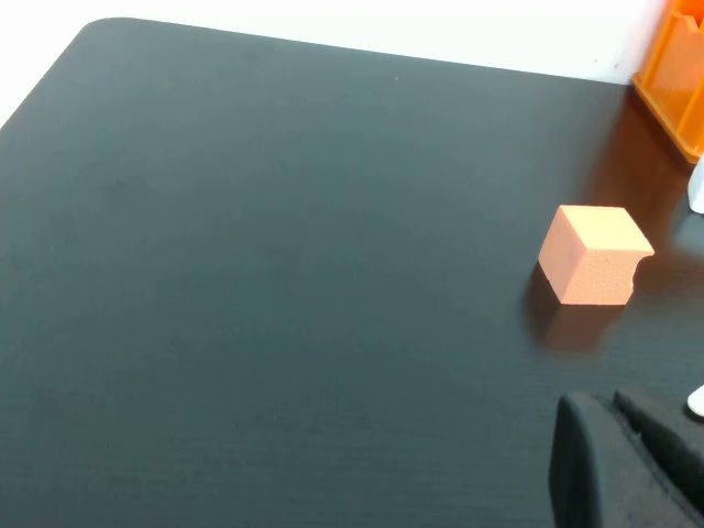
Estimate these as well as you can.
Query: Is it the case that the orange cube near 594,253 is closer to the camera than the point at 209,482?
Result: No
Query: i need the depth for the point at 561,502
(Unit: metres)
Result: 0.107 metres
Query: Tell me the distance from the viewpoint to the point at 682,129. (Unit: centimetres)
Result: 50.2 centimetres
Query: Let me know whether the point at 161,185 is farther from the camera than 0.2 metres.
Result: Yes
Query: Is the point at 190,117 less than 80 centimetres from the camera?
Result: Yes
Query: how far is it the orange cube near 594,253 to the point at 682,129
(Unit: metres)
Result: 0.243 metres
